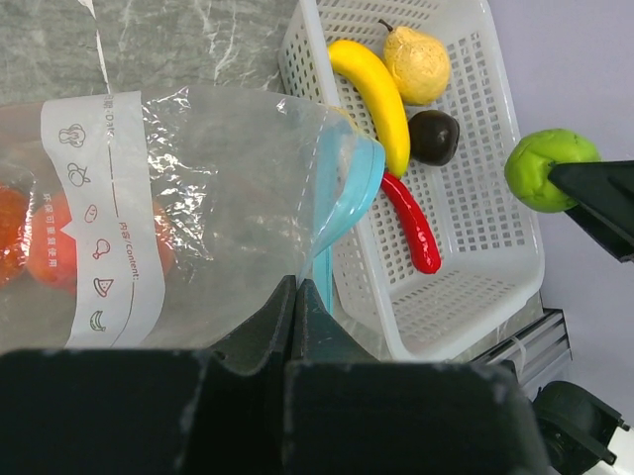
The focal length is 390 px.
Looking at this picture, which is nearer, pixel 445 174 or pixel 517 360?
pixel 445 174

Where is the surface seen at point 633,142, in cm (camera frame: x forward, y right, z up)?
(55.5, 46.1, 14.1)

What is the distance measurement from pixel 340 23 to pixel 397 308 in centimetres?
29.1

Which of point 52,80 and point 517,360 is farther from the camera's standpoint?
point 517,360

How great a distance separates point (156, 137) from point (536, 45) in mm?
649

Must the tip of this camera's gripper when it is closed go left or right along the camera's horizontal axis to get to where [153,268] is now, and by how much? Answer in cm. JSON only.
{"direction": "left", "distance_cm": 9.8}

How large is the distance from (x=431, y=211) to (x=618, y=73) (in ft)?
1.184

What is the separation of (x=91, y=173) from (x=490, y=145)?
0.404 m

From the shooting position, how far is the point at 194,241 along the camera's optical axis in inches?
9.94

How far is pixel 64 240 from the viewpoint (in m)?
0.239

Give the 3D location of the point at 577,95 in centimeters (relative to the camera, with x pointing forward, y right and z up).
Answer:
(59.6, 40.7, 22.5)

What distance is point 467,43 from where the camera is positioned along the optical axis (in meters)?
0.432

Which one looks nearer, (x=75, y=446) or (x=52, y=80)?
(x=75, y=446)

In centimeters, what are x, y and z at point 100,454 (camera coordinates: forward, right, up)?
(2.9, -1.6, -1.6)

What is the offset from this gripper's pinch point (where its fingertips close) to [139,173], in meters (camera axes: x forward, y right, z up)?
(0.093, -0.105, 0.059)

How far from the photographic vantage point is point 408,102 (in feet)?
1.423

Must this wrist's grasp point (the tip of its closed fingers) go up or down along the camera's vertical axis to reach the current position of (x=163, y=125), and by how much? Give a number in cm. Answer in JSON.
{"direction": "up", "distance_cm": 9.3}

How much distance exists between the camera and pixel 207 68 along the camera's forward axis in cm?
34.0

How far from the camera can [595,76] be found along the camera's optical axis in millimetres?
573

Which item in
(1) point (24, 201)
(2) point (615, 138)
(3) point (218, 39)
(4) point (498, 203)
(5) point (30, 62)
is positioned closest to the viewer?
(1) point (24, 201)

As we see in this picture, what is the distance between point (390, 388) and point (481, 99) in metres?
0.479

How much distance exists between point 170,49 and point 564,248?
0.665m

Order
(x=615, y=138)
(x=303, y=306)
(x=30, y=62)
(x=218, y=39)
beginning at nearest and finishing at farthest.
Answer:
(x=303, y=306)
(x=30, y=62)
(x=218, y=39)
(x=615, y=138)

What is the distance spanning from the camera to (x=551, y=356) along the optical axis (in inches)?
25.58

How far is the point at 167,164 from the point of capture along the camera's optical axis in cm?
24.8

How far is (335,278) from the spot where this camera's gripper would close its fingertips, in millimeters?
237

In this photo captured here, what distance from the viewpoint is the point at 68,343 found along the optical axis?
9.57 inches
